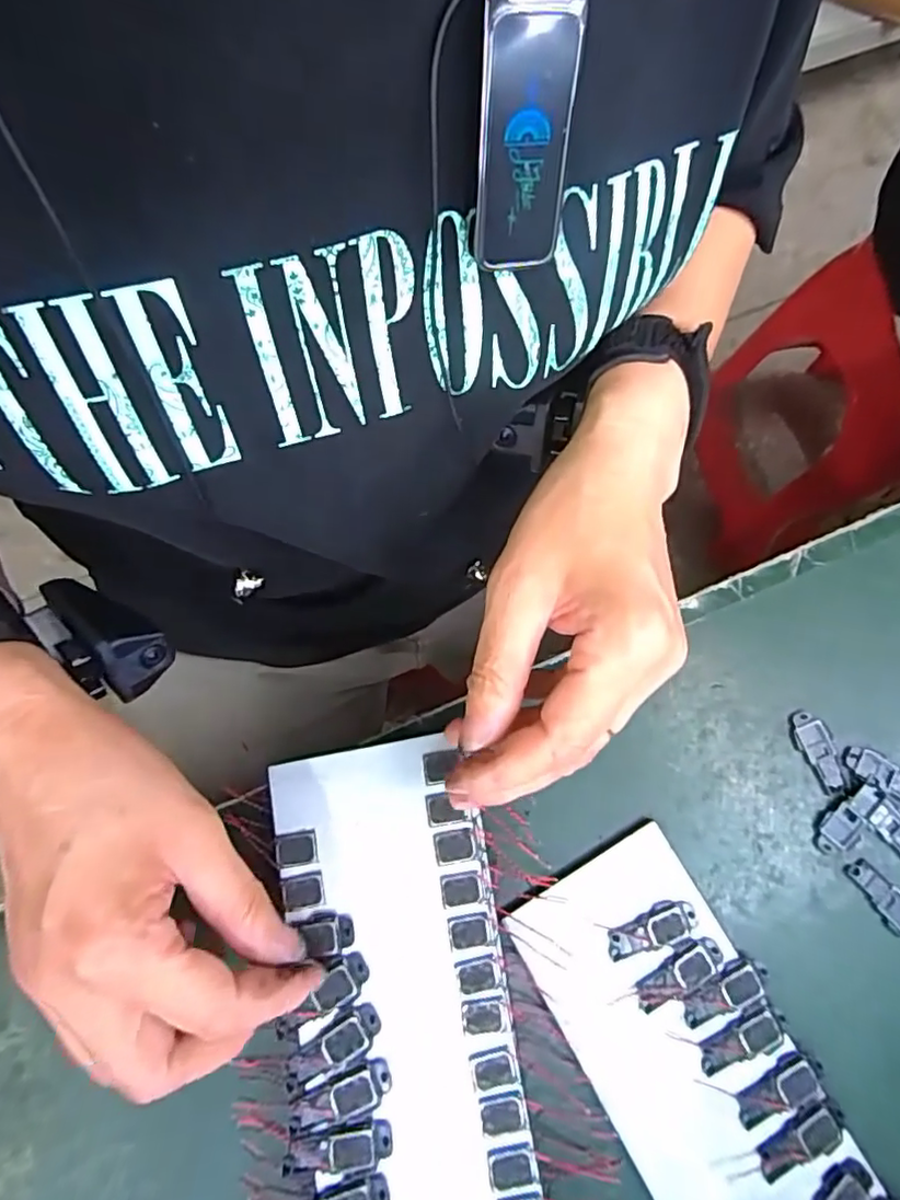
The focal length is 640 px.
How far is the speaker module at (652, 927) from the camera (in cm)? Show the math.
Endpoints: (608, 954), (693, 908)
Actual size: about 4.1 cm
Size in the image = sqrt((693 - 608)^2 + (954 - 908)^2) = 97 px
Distance = focal length * actual size / size in the image = 640 * 4.1 / 97 = 27.1 cm
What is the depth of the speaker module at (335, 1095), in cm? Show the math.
Endpoints: (290, 1127), (391, 1076)
Actual size: about 4.2 cm
Size in the image = sqrt((391 - 290)^2 + (1127 - 1076)^2) = 113 px
Distance = focal length * actual size / size in the image = 640 * 4.2 / 113 = 23.8 cm
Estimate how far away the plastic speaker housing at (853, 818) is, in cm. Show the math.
Endpoints: (819, 848), (883, 794)
Actual size: about 3.8 cm
Size in the image = sqrt((883 - 819)^2 + (848 - 794)^2) = 84 px
Distance = focal length * actual size / size in the image = 640 * 3.8 / 84 = 29.0 cm
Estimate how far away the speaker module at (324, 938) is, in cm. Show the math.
Endpoints: (304, 945), (353, 925)
Actual size: about 2.1 cm
Size in the image = sqrt((353 - 304)^2 + (945 - 925)^2) = 53 px
Distance = focal length * actual size / size in the image = 640 * 2.1 / 53 = 25.4 cm
